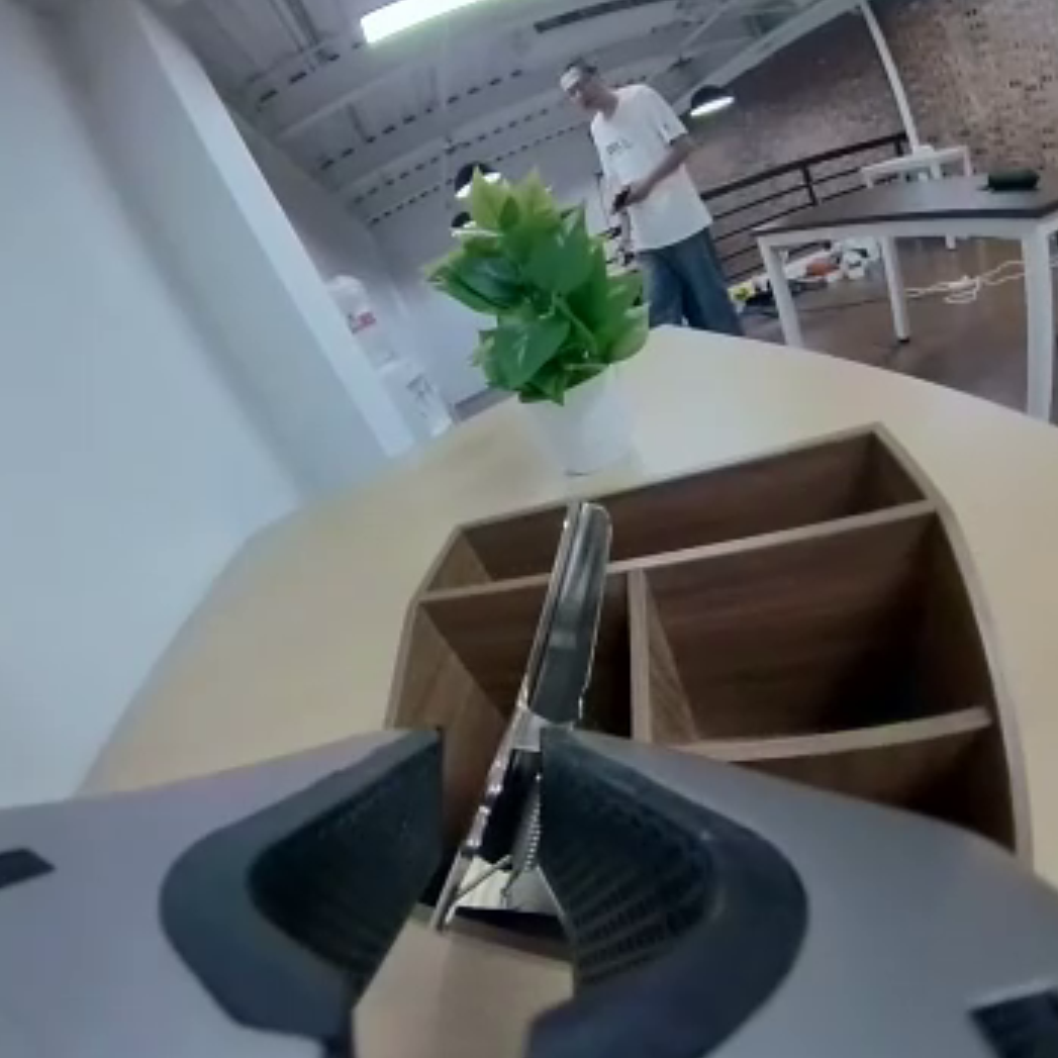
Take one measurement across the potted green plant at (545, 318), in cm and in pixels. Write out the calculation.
Physical size ≈ 13.0 cm
Edges: (485, 371), (604, 268)
Apparent size = √((604 − 485)² + (371 − 268)²) = 157 px
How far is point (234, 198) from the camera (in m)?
0.934
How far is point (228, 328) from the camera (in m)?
1.080
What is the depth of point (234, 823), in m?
0.058
